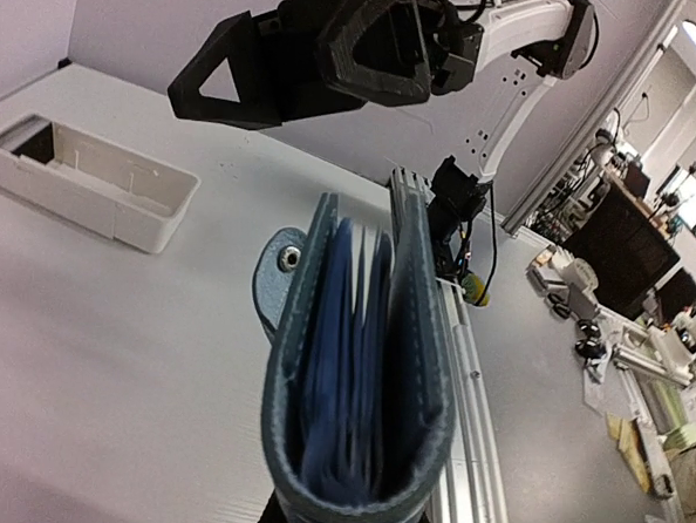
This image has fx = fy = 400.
Is the surface at x=154, y=137 more than 30 cm from where the picture was taken? Answer: Yes
If you stretched a string from the surface at x=368, y=9 straight to the surface at x=111, y=297, how long would it be? [cm] Answer: 34.9 cm
If you stretched a string from the surface at x=594, y=102 straight to the surface at x=468, y=355, how long would it be? [cm] Answer: 60.5 cm
What's the camera depth reading for the surface at x=368, y=9? [cm] Answer: 13.9 cm
Work out which of the surface at x=111, y=297 and the surface at x=594, y=102 is closer to the camera. Answer: The surface at x=111, y=297
Compute the depth difference, the surface at x=468, y=355 minus the surface at x=72, y=225. [cm] Answer: 13.2 cm
What is the distance between the camera and the surface at x=68, y=1? [cm] Answer: 52.9 cm
